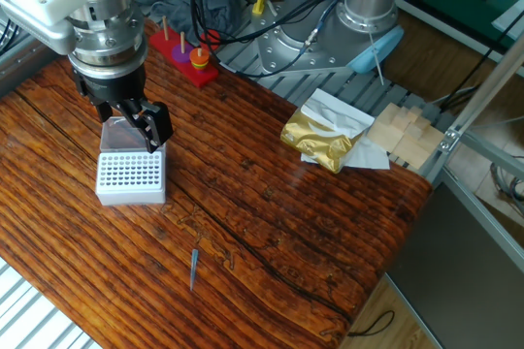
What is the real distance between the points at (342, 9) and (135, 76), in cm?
50.7
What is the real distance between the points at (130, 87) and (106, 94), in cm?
2.9
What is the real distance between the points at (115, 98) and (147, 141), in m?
0.091
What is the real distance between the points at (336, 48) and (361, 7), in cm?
12.0
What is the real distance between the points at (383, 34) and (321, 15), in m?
0.132
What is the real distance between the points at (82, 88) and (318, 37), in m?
0.533
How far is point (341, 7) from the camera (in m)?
0.848
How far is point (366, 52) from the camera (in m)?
0.856
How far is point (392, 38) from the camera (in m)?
0.846
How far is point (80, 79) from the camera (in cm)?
59.1
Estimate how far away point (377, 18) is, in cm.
80.5
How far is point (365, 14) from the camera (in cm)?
80.0
